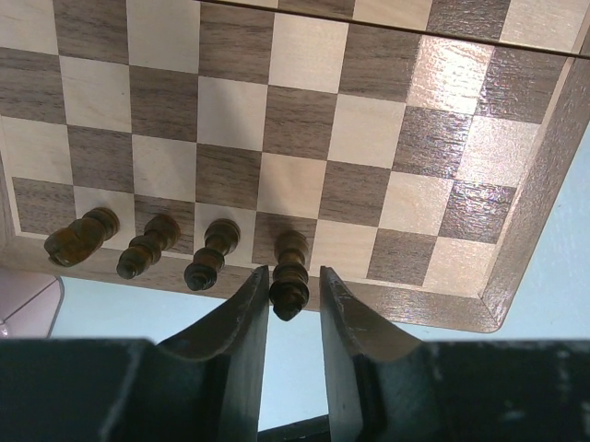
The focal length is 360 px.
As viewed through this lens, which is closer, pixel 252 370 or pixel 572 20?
pixel 252 370

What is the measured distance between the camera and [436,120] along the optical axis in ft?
0.521

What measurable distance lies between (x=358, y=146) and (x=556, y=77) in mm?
87

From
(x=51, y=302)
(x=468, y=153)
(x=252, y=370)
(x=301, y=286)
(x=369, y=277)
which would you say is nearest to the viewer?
(x=252, y=370)

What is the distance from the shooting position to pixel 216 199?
0.176 metres

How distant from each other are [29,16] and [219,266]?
13.1 cm

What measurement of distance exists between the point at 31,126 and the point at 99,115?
0.110 feet

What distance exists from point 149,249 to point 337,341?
0.113 metres

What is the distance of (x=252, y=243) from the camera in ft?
0.606

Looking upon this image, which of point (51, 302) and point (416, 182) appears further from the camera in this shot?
point (51, 302)

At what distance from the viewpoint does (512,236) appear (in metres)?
0.178

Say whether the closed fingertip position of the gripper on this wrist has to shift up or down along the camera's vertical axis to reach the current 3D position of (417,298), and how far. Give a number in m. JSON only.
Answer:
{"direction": "down", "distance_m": 0.023}

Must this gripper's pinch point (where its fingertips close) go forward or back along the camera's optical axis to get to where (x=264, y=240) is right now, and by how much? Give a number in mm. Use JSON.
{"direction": "forward", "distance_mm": 34}

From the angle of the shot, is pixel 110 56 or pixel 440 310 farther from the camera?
pixel 440 310

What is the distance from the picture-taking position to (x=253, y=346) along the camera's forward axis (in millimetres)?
98

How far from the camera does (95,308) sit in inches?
9.17

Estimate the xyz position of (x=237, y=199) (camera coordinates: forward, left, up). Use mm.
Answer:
(176, 30, 12)

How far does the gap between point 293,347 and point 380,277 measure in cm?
8.7

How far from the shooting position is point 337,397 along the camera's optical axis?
0.078 metres

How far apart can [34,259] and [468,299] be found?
0.774 ft

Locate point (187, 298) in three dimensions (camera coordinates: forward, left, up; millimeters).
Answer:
(227, 70, -47)

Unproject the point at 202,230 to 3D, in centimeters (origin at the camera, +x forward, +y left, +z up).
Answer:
(18.3, 4.9, -0.4)

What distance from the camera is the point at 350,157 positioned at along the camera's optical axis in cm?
16.6

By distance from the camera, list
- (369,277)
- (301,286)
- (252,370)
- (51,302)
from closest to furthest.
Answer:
(252,370)
(301,286)
(369,277)
(51,302)

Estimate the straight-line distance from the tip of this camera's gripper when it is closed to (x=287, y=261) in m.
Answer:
0.010

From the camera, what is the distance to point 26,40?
152mm

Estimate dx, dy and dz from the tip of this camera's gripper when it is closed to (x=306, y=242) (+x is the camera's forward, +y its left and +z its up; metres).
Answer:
(0.033, -0.006, 0.008)
